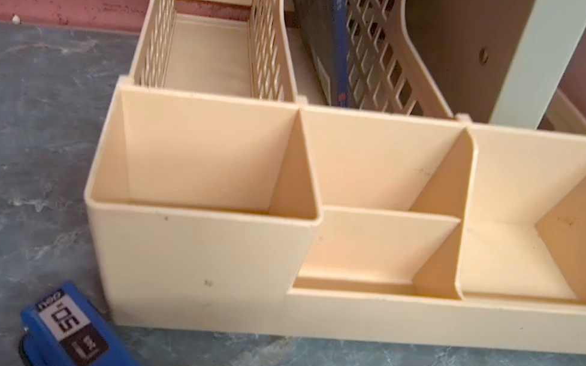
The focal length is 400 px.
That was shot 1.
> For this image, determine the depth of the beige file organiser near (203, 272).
roughly 16.0 centimeters
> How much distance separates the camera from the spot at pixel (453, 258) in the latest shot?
roughly 20.5 centimeters
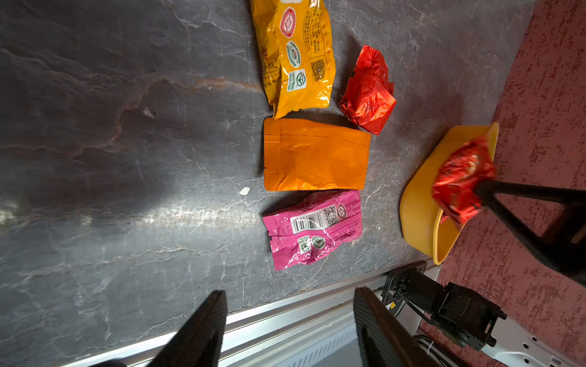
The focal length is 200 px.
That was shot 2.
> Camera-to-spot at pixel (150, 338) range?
roughly 15.3 centimeters
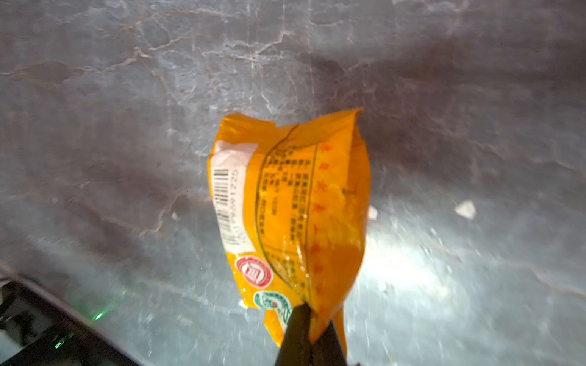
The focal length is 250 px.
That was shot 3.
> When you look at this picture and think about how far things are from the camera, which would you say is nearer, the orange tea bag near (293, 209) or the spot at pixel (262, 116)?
the orange tea bag near (293, 209)
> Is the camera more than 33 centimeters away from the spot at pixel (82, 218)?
no
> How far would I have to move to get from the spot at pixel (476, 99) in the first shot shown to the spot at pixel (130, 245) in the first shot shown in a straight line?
roughly 18.9 centimeters
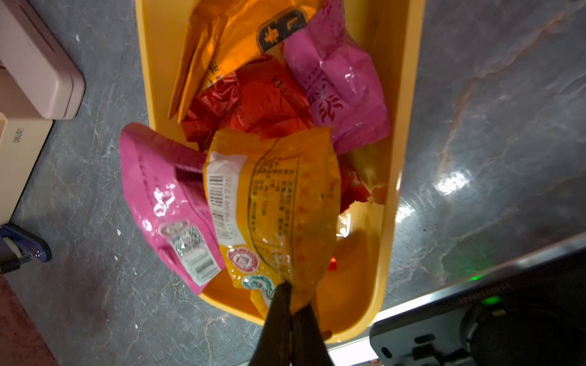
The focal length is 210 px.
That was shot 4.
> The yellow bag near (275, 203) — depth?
roughly 7.1 centimeters
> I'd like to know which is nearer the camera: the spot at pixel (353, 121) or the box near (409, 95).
the box near (409, 95)
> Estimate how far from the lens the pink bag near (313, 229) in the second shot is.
roughly 19.4 centimeters
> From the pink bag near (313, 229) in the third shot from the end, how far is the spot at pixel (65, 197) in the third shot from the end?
roughly 16.7 centimeters
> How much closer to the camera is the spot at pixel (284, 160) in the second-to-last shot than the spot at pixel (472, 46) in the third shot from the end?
29.1 centimeters
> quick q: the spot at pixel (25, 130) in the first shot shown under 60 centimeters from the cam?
yes
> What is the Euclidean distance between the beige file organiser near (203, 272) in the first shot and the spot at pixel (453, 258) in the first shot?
roughly 11.8 centimeters
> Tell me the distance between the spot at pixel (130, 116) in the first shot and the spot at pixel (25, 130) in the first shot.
roughly 14.8 centimeters
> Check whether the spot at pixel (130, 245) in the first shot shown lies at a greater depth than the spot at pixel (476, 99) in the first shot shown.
no
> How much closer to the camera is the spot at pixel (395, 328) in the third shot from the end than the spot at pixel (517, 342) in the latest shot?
4.7 centimeters
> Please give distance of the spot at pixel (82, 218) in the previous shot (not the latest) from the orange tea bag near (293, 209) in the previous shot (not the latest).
roughly 25.0 centimeters
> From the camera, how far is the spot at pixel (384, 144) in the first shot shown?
roughly 20.1 centimeters
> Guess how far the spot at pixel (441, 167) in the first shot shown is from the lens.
roughly 21.4 centimeters
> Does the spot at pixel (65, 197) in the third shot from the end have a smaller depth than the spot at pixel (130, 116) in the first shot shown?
yes
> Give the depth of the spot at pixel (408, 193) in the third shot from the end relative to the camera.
roughly 34.0 centimeters
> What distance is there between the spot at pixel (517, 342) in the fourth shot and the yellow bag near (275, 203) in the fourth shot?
roughly 16.1 centimeters
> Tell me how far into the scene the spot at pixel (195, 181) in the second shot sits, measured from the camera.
roughly 14.4 centimeters
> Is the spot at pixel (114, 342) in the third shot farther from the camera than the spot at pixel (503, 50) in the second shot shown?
no
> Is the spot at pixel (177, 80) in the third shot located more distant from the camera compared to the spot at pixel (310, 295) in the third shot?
yes
